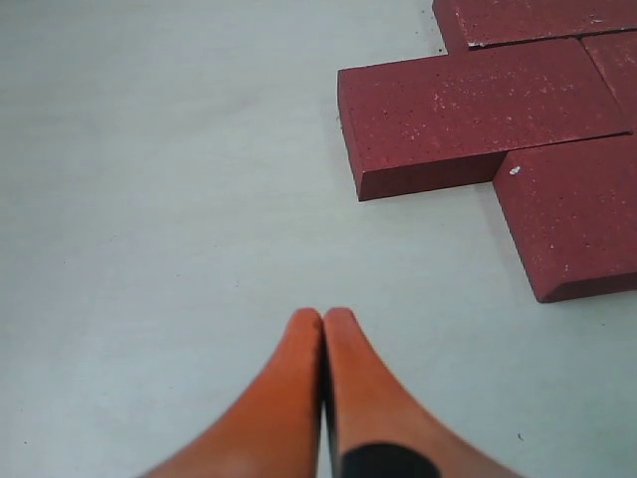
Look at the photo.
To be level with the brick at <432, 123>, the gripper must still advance 13.0 inches.
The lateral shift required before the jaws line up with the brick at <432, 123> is 3.9 inches right.
